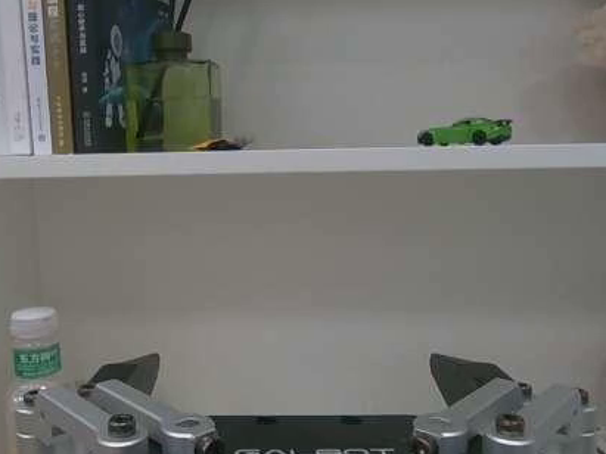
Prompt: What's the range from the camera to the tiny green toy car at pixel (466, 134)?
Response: About 20.1 inches.

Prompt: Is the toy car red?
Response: No

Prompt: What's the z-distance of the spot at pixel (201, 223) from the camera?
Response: Roughly 27.7 inches.

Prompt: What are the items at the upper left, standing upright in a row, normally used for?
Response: Reading

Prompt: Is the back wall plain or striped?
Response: Plain

